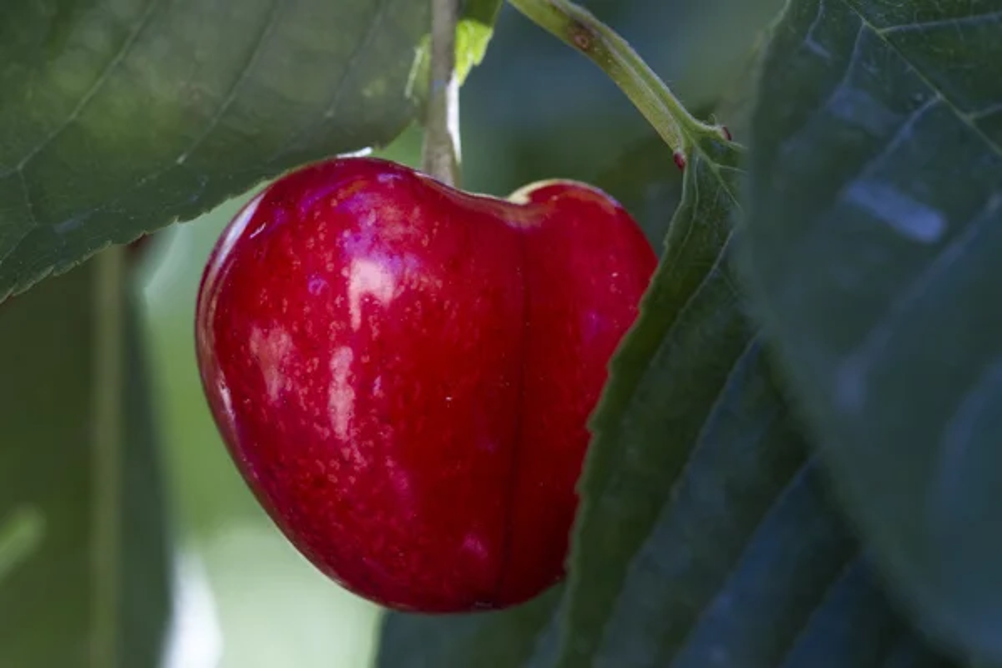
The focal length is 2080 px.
(1) From the camera, how far is the dark green leaf located at (x=712, y=490) (metres)? Answer in a sentence.
Solution: The estimated depth of the dark green leaf located at (x=712, y=490) from the camera is 0.108 m.
(2) Would you say the red cherry sits under 0.08 m away from the camera? Answer yes or no.
Solution: no
(3) how far is it the red cherry located at (x=416, y=373) to the dark green leaf located at (x=712, y=490)
Give it in metres. Answer in a sentence.
Solution: The red cherry located at (x=416, y=373) and the dark green leaf located at (x=712, y=490) are 0.017 m apart.
(4) Distance from camera to the spot at pixel (x=468, y=219): does it exceed 0.06 m? Answer yes or no.
Solution: yes
(5) What's the z-distance of the spot at pixel (x=279, y=156) from the camera (metres)? Answer in a sentence.
Solution: From the lens, the spot at pixel (x=279, y=156) is about 0.120 m away.
